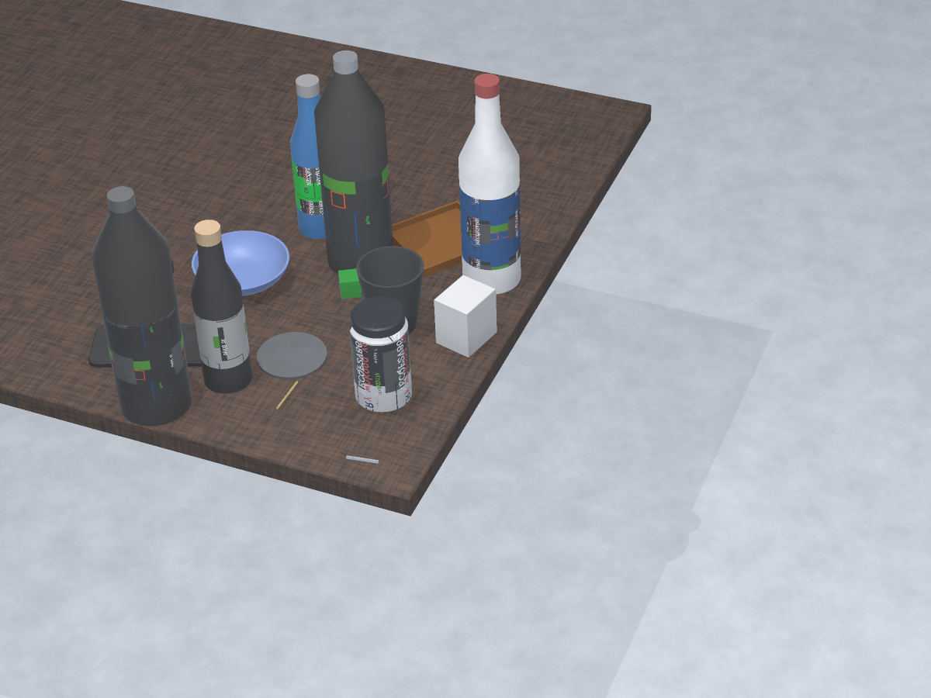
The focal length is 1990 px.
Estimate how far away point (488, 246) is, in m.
2.516
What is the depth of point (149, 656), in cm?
296.3
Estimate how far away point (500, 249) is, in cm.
252.2
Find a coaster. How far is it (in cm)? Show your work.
Position in the image: (292, 355)
Opposite edges: (257, 355), (327, 355)
Apparent size = 327 - 257 = 70 px
Physical size: about 8.7 cm
Distance from the camera = focal length * physical size / apparent size = 1990 * 8.7 / 70 = 247.3 cm
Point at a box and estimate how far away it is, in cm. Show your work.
Position in the image: (465, 316)
Opposite edges: (465, 276), (465, 355)
Apparent size = 355 - 276 = 79 px
Physical size: about 9.9 cm
Distance from the camera = focal length * physical size / apparent size = 1990 * 9.9 / 79 = 249.4 cm
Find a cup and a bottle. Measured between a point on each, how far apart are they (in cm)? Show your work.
Cup: pixel (393, 278), depth: about 252.2 cm
Bottle: pixel (219, 316), depth: about 235.4 cm
Offset in the image plane: about 20.7 cm
Depth offset = 252.2 - 235.4 = 16.8 cm
Total distance = sqrt(offset in the image plane^2 + depth offset^2) = sqrt(20.7^2 + 16.8^2) = 26.7 cm
